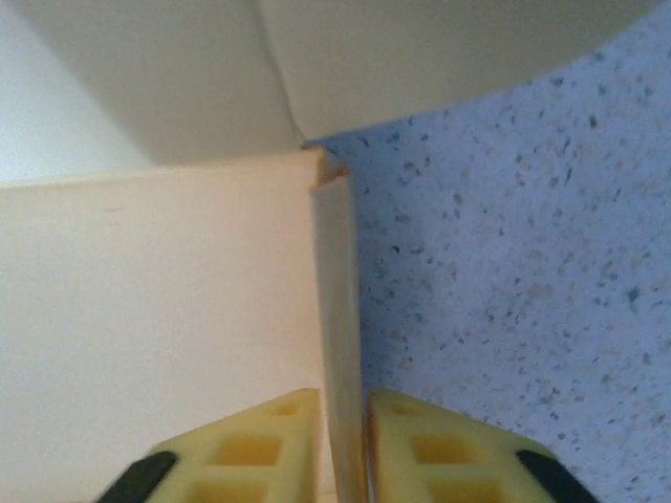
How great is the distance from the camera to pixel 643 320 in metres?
0.114

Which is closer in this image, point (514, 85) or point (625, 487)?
point (514, 85)

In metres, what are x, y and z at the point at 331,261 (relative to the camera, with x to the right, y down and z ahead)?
(-0.001, 0.002, 0.109)

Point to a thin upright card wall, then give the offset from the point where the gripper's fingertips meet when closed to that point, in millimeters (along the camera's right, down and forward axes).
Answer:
(338, 315), offset (-1, -18, 19)

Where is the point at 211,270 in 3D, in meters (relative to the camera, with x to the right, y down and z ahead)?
(-0.034, 0.004, 0.109)

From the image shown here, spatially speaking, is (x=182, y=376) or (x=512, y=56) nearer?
(x=512, y=56)

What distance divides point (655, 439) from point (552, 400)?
0.036 meters

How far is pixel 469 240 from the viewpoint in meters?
0.109

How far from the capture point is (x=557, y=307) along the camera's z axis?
0.372 ft

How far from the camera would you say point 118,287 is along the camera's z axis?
0.364 feet

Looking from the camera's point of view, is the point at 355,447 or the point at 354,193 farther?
the point at 354,193

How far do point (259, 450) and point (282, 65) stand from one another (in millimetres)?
84

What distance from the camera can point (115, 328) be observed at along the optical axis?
114 mm

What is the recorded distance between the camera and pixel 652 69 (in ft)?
0.322

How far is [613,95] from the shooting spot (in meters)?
0.100

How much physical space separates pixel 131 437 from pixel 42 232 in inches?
2.60

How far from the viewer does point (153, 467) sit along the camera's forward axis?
6.0 centimetres

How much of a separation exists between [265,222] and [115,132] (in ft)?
0.141

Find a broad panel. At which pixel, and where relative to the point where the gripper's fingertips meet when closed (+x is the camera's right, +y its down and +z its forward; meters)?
[158, 335], offset (-0.051, -0.012, 0.022)
